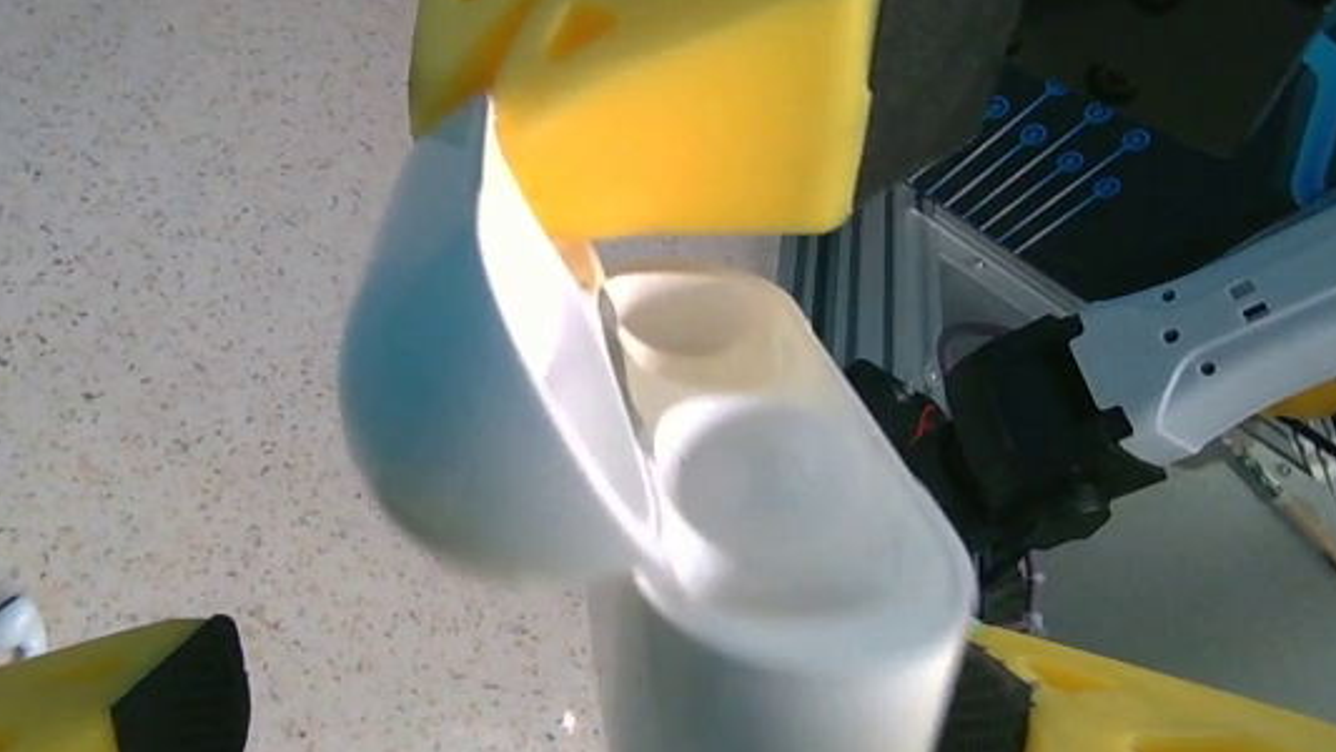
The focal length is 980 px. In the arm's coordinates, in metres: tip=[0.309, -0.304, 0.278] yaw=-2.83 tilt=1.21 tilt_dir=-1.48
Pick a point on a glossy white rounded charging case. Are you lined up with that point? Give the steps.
Glossy white rounded charging case: at (693, 522)
Spot straight below the gripper: (574, 672)
Error right in the image ≈ -0.003 m
Error up in the image ≈ 0.003 m
Image right, in the arm's axes = (cos(yaw), sin(yaw)) = (cos(-2.83), sin(-2.83)) = (-0.952, -0.307)
Image up, in the arm's axes = (-sin(yaw), cos(yaw)) = (0.307, -0.952)
Move = error right × image right + error up × image up = -0.003 × (-0.952, -0.307) + 0.003 × (0.307, -0.952) = (0.004, -0.002) m
Target = tip + move = (0.309, -0.304) + (0.004, -0.002) = (0.313, -0.306) m
Distance to move = √(0.004² + (-0.002)²) = 0.004 m
Lined up (within 0.02 m)? 0.004 < 0.02, so yes
